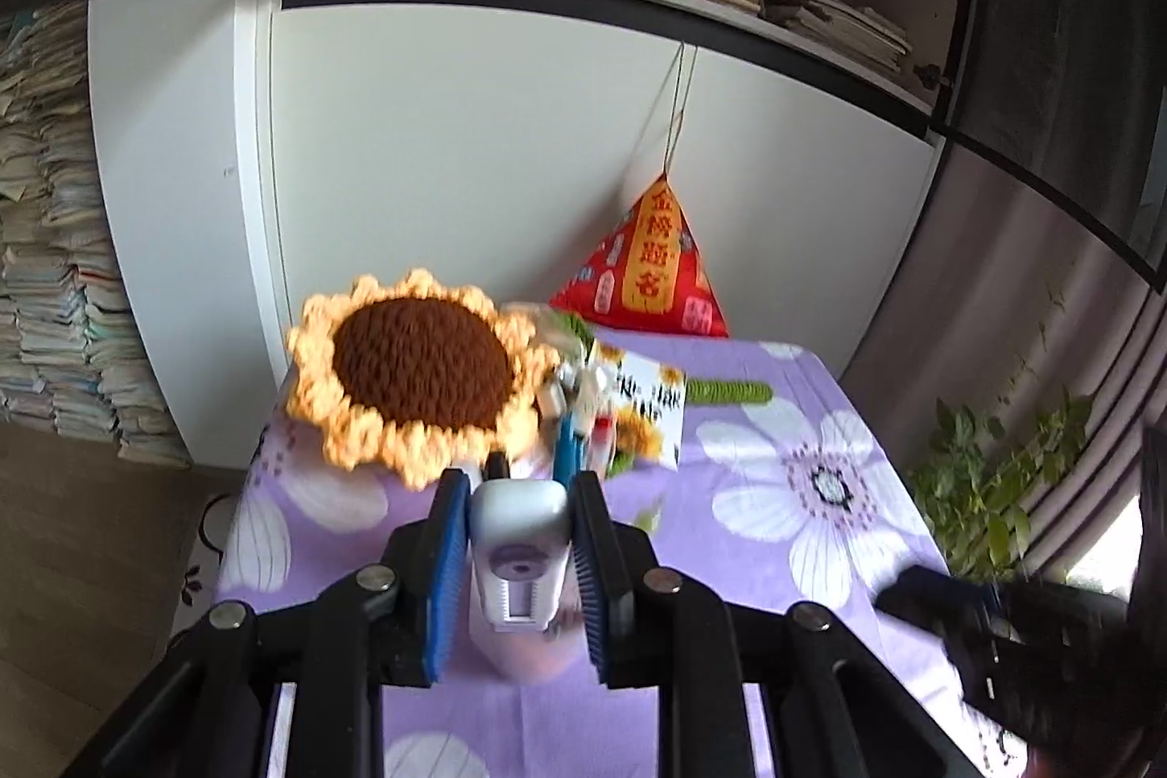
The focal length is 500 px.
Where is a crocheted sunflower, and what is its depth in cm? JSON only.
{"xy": [413, 374], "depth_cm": 31.9}
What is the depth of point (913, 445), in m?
0.73
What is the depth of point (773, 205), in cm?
64.9
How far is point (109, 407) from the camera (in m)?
0.76
